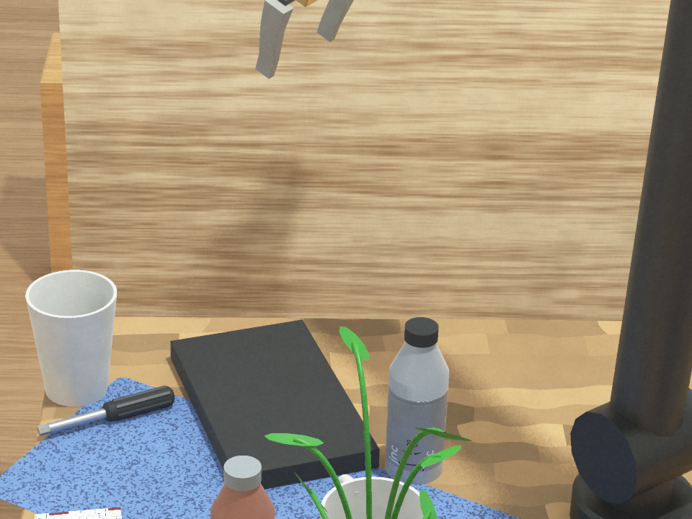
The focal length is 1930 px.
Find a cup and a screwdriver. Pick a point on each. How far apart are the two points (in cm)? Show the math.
Cup: at (73, 334), depth: about 179.4 cm
Screwdriver: at (117, 409), depth: about 181.9 cm
Gap in the image plane: about 8.2 cm
Depth gap = 181.9 - 179.4 = 2.5 cm
Distance = sqrt(gap in the image plane^2 + depth gap^2) = sqrt(8.2^2 + 2.5^2) = 8.6 cm
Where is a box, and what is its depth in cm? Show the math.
Position in the image: (272, 398)
Edges: (199, 418), (345, 391)
Span in the image = sqrt((345 - 199)^2 + (418 - 391)^2) = 148 px
True span: about 14.2 cm
Distance = focal length * true span / span in the image = 1930 * 14.2 / 148 = 185.2 cm
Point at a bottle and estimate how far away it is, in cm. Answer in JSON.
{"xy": [417, 401], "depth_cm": 171.1}
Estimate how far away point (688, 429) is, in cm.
164.8
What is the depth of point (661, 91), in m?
1.482
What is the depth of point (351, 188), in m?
2.171
